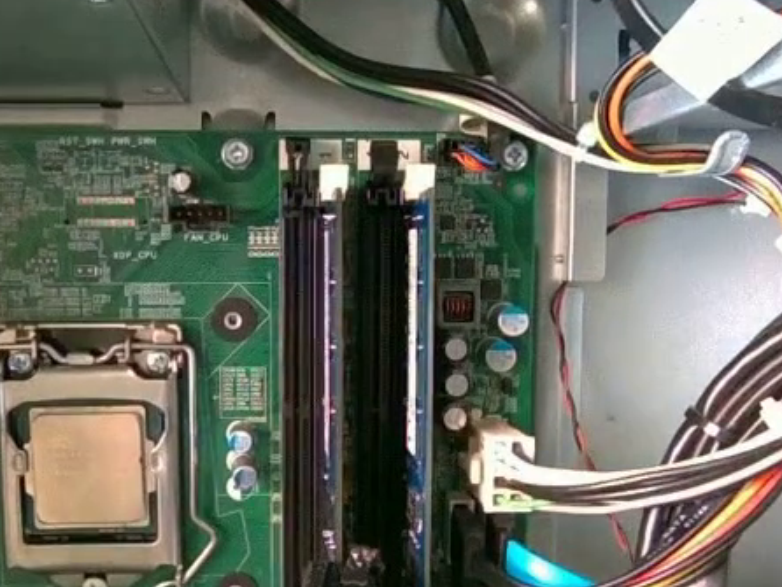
**Question:** I'm wondering whether the CPU socket @ (95, 470) is less wide than 2 centimeters.
(a) Yes (b) No
**Answer:** b

